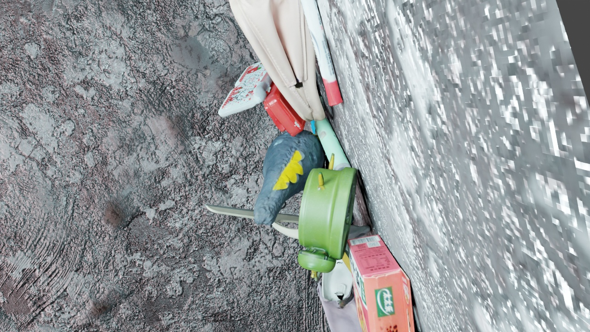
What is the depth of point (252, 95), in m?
0.656
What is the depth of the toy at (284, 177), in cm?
71.0
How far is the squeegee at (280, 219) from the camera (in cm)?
68.5
